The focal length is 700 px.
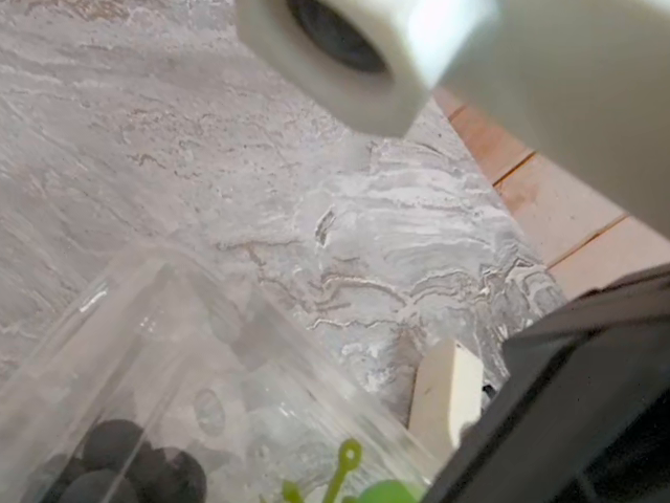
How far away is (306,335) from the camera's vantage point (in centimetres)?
26.0

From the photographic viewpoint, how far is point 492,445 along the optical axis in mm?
96

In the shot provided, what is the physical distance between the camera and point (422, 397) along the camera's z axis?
279 mm

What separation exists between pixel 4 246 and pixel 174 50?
0.438 feet

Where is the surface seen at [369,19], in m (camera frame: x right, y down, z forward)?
(0.003, -0.023, 0.085)

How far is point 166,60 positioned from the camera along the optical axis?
0.293 meters

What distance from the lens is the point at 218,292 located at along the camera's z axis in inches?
9.47

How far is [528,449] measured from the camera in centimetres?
8.9

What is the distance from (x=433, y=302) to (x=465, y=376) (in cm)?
6.4

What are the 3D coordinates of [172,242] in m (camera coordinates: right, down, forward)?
(-0.057, -0.002, 0.239)

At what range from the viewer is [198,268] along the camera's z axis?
24.0cm

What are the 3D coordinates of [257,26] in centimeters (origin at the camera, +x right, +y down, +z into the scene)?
(-1.2, -2.7, 10.0)

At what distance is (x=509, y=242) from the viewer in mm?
428

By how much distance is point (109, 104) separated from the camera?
0.834 feet
